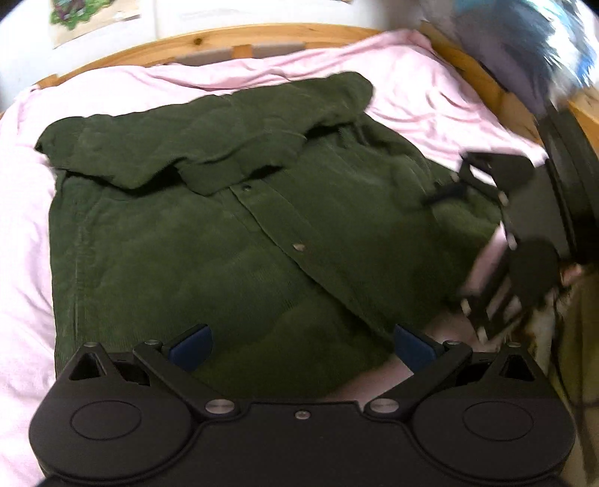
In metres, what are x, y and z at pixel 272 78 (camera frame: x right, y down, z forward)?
(-0.061, -0.374, 0.499)

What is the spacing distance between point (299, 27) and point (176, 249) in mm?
668

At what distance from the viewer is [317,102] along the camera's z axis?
0.322m

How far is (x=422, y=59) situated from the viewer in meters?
0.484

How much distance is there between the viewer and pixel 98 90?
13.64 inches

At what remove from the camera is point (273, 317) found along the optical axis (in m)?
0.201

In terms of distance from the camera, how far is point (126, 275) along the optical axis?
0.663 feet

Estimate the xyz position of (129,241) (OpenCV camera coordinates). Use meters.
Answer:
(-0.156, -0.016, 0.222)

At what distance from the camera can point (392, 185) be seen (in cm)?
30.0

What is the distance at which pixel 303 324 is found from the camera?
198mm

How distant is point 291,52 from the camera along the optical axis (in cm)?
58.7

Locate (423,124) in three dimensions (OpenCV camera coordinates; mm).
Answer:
(221, -246, 438)

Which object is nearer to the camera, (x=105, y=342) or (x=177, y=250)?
(x=105, y=342)

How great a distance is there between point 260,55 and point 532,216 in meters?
0.708

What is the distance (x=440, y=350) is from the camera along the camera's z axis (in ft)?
0.307

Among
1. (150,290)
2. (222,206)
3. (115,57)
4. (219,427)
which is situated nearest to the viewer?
(219,427)

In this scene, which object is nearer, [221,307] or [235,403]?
[235,403]

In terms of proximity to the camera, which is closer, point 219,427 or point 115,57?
point 219,427

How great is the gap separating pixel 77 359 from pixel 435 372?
0.118 meters

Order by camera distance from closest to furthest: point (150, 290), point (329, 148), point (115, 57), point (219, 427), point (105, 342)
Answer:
point (219, 427) → point (105, 342) → point (150, 290) → point (329, 148) → point (115, 57)

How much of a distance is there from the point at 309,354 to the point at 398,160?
26.6cm

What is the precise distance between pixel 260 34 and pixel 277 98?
1.431ft
